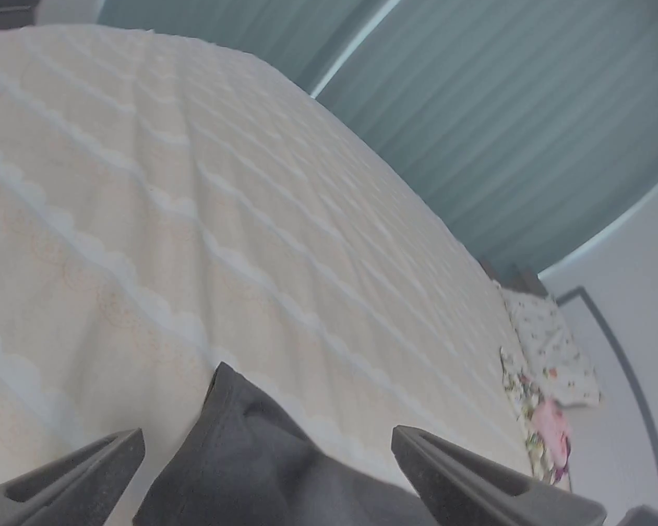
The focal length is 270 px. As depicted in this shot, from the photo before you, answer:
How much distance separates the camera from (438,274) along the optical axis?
0.612m

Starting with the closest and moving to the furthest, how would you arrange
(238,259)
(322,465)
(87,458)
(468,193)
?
(87,458)
(322,465)
(238,259)
(468,193)

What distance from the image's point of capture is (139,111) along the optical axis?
230 mm

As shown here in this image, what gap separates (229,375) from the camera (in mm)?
136

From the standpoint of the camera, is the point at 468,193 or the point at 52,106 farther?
the point at 468,193

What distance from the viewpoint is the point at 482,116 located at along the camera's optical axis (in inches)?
50.78

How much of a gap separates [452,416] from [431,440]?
0.288 metres

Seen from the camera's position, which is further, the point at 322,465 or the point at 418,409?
the point at 418,409

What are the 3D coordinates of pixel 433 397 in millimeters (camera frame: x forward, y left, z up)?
(293, -130, -152)

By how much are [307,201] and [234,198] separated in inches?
4.84

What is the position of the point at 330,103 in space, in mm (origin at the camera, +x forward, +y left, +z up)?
(1354, -35, 837)

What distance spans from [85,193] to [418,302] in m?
0.429

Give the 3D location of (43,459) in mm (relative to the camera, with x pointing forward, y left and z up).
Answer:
(50, 108, -76)

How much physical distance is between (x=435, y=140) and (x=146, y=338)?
160.6cm

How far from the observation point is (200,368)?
12.8cm

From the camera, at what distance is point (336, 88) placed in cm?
131.1

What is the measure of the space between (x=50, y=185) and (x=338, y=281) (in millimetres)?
264

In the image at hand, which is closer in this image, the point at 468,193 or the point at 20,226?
the point at 20,226

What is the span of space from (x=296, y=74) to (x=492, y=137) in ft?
3.489

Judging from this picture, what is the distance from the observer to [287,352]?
18.1cm

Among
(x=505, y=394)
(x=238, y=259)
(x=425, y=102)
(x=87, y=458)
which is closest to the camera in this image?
(x=87, y=458)

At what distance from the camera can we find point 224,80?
477 millimetres

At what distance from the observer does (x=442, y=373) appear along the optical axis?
34.1 centimetres
